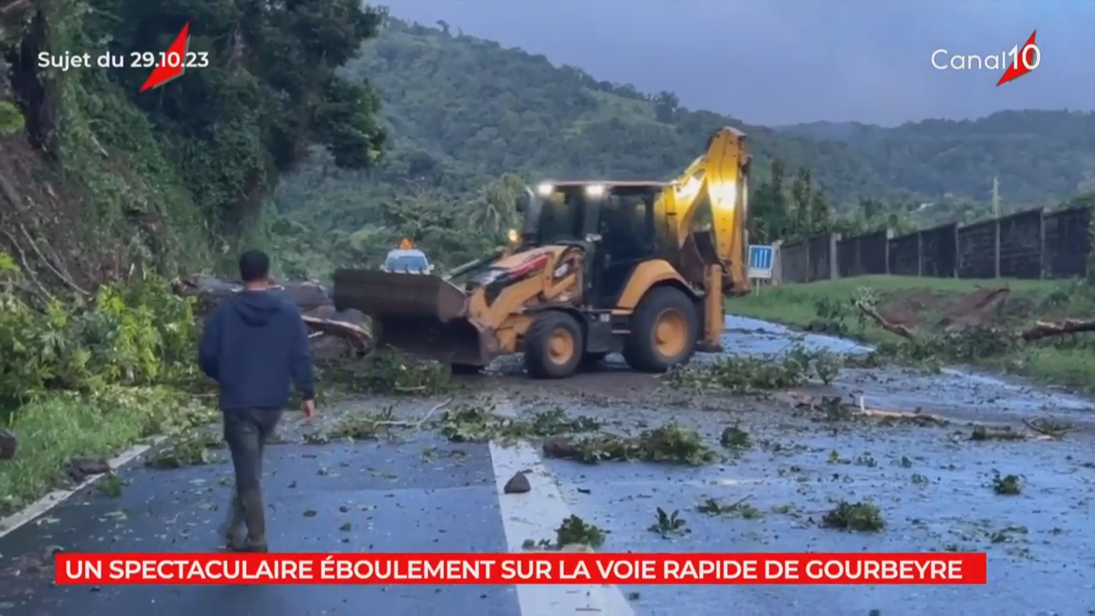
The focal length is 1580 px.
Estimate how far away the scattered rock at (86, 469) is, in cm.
1175.0
